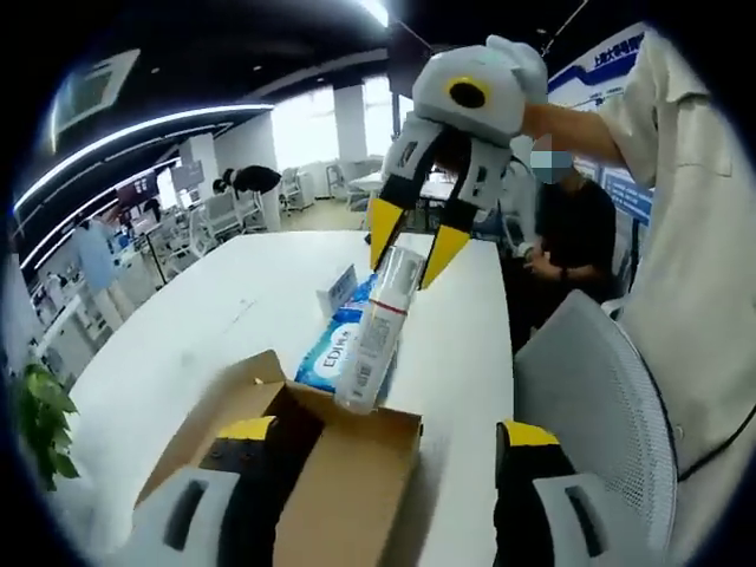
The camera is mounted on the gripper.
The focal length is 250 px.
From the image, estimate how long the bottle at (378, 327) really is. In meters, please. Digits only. 0.118
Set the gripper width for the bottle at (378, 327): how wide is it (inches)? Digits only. 1.1
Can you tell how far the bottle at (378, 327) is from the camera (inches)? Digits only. 6.4
